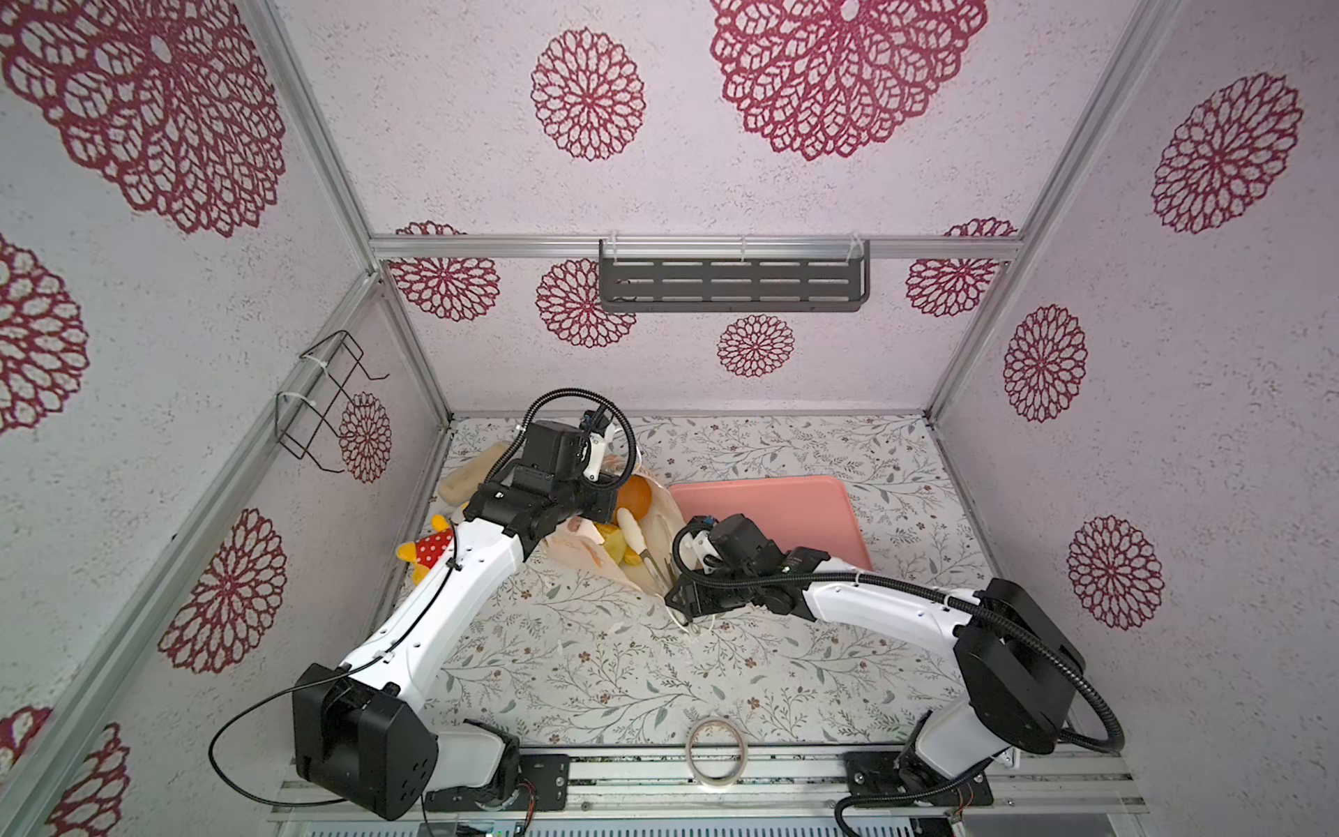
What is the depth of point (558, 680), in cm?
85.4
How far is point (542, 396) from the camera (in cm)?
60.4
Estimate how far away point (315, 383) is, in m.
0.78
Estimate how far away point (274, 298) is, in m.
0.74
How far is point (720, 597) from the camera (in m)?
0.74
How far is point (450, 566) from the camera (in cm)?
48.9
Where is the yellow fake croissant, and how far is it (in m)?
(611, 538), 0.881 m
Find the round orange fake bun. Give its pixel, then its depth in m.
(634, 494), 0.932 m
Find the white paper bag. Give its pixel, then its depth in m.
(666, 524), 0.959 m
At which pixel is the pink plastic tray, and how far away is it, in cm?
(821, 517), 105.9 cm
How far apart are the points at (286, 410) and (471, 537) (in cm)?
42.4
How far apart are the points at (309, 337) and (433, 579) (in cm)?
57.2
